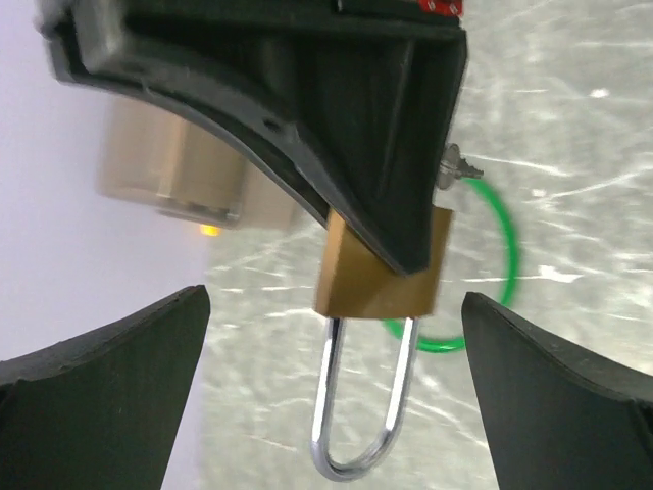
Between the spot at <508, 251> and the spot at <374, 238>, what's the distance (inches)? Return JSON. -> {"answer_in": 13.5}
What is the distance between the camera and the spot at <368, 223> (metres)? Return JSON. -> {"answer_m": 0.138}
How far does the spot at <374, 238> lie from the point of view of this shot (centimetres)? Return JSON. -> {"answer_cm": 14.2}
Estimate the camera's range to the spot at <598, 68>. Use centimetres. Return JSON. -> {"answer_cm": 40.5}
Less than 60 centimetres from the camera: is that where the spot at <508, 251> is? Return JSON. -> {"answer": true}
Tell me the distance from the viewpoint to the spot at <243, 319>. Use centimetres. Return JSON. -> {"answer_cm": 71.7}
